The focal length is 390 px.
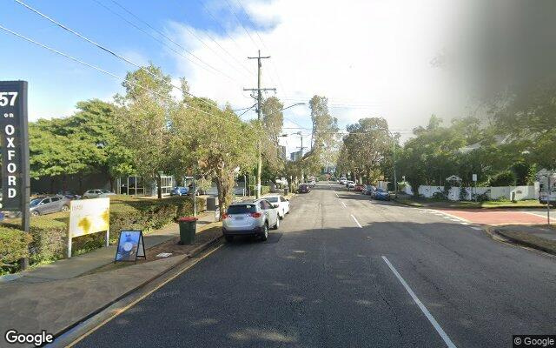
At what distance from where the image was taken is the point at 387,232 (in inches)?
685

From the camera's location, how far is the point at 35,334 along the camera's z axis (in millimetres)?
6102

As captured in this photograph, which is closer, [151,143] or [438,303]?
[438,303]

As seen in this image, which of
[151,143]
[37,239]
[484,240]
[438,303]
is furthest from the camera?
[151,143]

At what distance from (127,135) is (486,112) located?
62.5 feet

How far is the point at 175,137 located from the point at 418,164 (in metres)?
29.8

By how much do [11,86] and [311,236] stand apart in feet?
37.8

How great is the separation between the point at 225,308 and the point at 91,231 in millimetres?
7985

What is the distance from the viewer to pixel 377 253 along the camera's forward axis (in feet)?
40.5

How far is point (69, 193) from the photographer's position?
44.2 meters

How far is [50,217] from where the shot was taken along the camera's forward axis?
1383 cm

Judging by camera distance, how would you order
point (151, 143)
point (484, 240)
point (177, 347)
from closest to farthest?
point (177, 347) → point (484, 240) → point (151, 143)

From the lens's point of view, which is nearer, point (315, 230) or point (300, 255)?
point (300, 255)

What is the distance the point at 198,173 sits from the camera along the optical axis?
21344mm

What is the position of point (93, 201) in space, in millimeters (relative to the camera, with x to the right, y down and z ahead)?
(-6324, 937, 13430)

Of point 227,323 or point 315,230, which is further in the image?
point 315,230

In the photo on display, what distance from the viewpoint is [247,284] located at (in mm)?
8883

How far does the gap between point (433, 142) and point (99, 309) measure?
40.0m

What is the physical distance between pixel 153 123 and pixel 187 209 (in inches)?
216

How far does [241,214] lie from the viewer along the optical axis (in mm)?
15078

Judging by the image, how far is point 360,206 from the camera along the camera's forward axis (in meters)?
34.5

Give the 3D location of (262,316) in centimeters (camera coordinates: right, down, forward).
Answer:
(-26, 243, 671)

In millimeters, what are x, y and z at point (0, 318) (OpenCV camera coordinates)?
(-4710, 2454, 6652)
